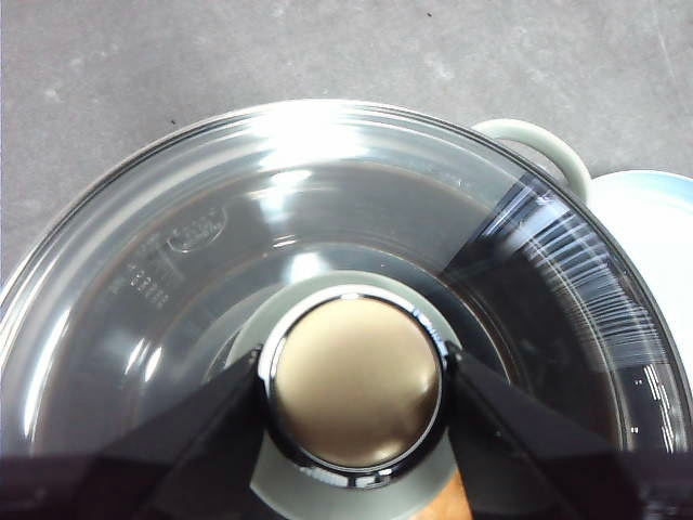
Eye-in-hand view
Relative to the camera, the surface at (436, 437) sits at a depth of 4.0 inches.
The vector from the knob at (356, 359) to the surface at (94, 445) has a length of 5.4 inches.
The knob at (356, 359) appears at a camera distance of 4.0 inches.
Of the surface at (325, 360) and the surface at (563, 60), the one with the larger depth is the surface at (563, 60).
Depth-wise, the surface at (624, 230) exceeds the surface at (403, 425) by 9.9 inches.
